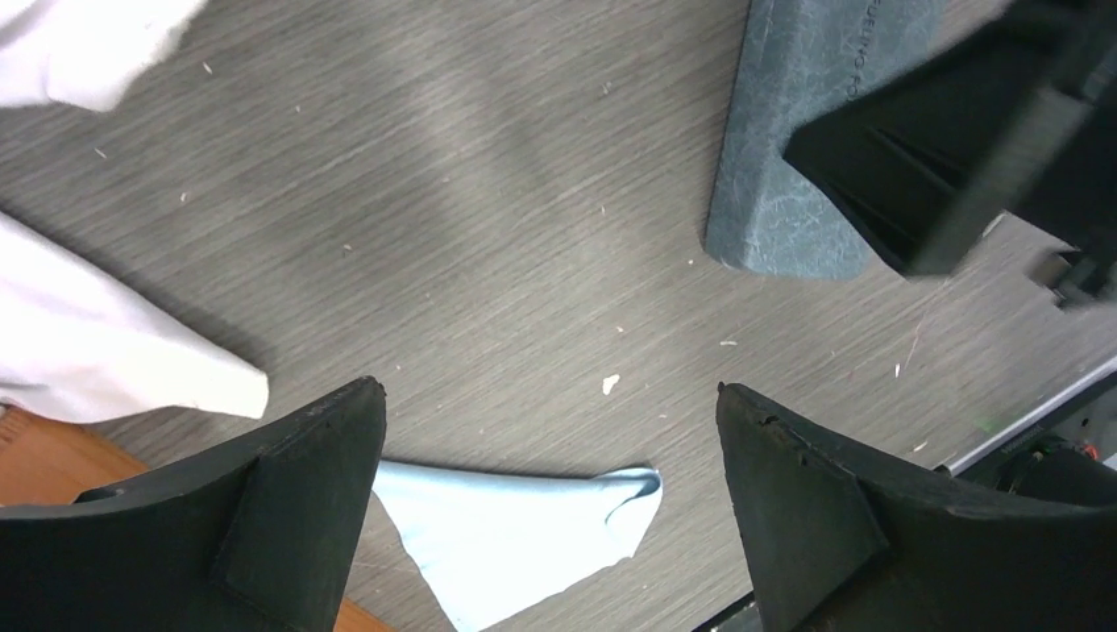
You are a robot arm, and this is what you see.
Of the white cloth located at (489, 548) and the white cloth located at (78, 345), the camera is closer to the white cloth located at (78, 345).
